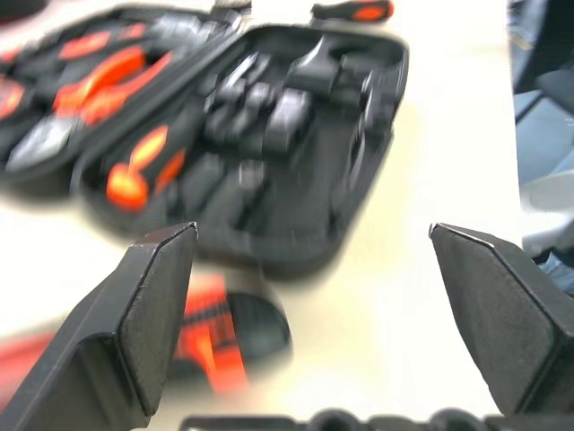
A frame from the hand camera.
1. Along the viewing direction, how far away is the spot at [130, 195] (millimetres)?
About 179 millimetres
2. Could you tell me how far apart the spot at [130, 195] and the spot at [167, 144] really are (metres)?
About 0.037 metres
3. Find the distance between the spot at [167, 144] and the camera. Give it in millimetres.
About 198 millimetres
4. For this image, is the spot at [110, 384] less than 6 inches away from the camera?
Yes
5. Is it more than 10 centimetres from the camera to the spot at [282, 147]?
Yes
